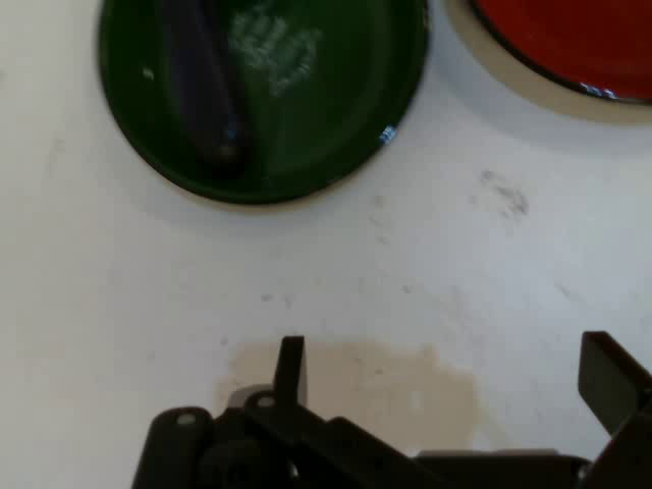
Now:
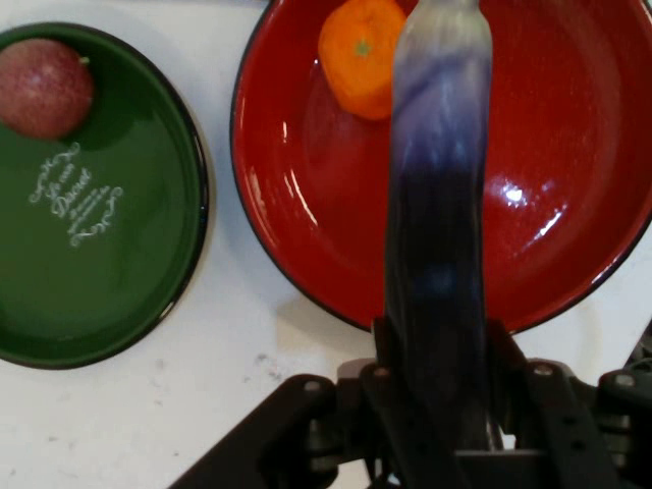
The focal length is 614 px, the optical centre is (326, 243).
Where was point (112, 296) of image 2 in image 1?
[321, 136]
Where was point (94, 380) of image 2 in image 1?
[306, 228]
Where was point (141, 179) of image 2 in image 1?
[341, 17]
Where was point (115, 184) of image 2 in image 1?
[313, 27]
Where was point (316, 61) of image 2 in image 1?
out of view
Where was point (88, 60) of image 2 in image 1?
out of view
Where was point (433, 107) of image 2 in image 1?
out of view
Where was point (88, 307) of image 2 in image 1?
[295, 151]
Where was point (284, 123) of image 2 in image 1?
out of view
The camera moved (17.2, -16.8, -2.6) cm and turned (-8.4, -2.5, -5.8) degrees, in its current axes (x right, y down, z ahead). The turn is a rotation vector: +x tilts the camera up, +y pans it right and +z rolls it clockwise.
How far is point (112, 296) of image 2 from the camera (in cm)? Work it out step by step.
Match in image 1: (321, 136)
Lens distortion: small
Without the rotation = (321, 136) rotated by (8.4, 2.5, 5.8) degrees = (364, 42)
Disparity in y = 42 - 296 = -254 px
Pixels from centre = 42 - 243 = -201 px
Depth = (focal length * move down - pixels from centre * move ahead) / disparity = (614 * (-16.8) - (-201) * (-2.6)) / (-254) = (-10315.2 - 522.6) / (-254) = -10837.8 / (-254) = 42.7 cm
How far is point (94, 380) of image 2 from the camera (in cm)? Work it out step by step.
Match in image 1: (306, 228)
Lens distortion: small
Without the rotation = (306, 228) rotated by (8.4, 2.5, 5.8) degrees = (339, 136)
Disparity in x = 339 - 94 = 245 px
Pixels from centre = 339 - 326 = 13 px
Depth = (focal length * move right - pixels from centre * move ahead) / disparity = (614 * 17.2 - 13 * (-2.6)) / 245 = (10560.8 - (-33.8)) / 245 = 10594.6 / 245 = 43.2 cm
